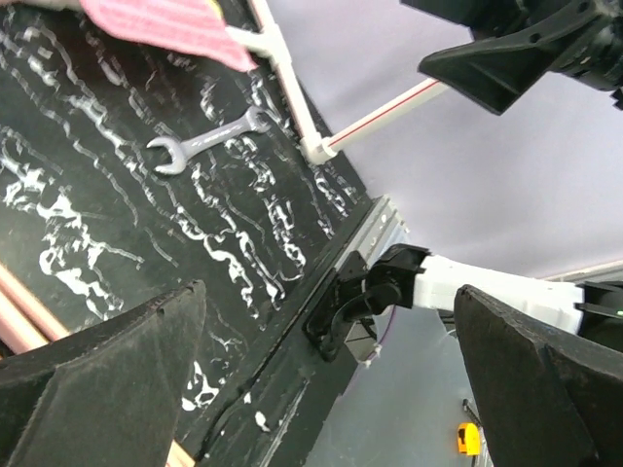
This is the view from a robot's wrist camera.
Let me know the depth of point (178, 155).
1. 503 millimetres 2. 1077 millimetres 3. 2305 millimetres 4. 4933 millimetres
=> 1.
Let me know the depth of point (551, 364).
1. 79 millimetres 2. 164 millimetres
=> 1.
Let me know the depth of point (489, 54).
1. 212 millimetres 2. 302 millimetres
=> 2.
Let me know the depth of point (346, 198).
1. 1483 millimetres 2. 757 millimetres
=> 2.
